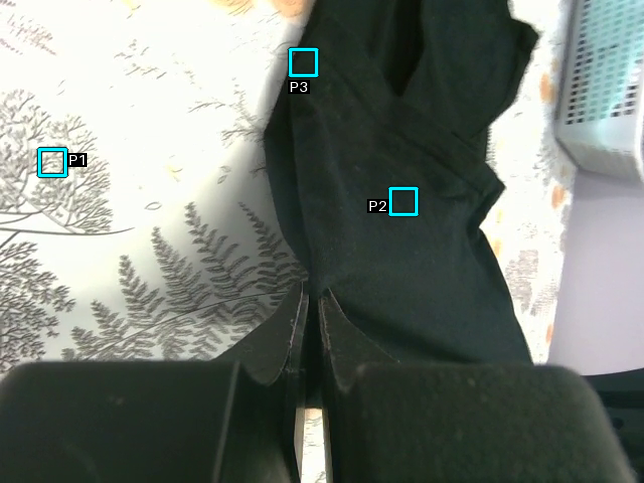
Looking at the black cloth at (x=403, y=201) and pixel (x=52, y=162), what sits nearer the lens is pixel (x=52, y=162).
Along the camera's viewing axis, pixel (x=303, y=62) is 21.5 centimetres out.
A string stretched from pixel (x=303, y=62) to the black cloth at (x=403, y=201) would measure 11.5 centimetres.
